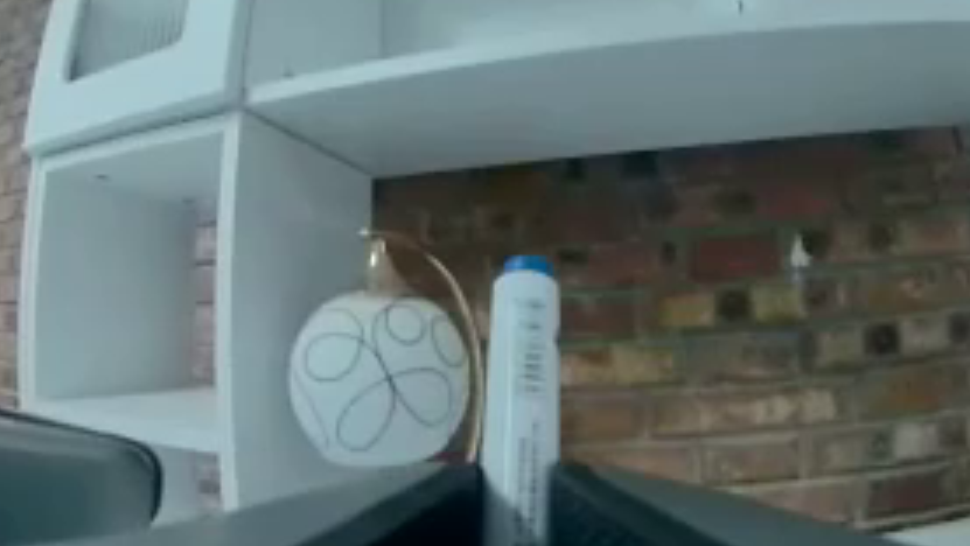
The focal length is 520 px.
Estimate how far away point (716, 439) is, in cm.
53.9
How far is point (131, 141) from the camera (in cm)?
39.8
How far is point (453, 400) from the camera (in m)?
0.35
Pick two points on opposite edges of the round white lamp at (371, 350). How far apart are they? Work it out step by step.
Physical size ≈ 12.2 cm
Edge pixels: (317, 312), (462, 415)
Apparent size = √((462 − 317)² + (415 − 312)²) = 178 px
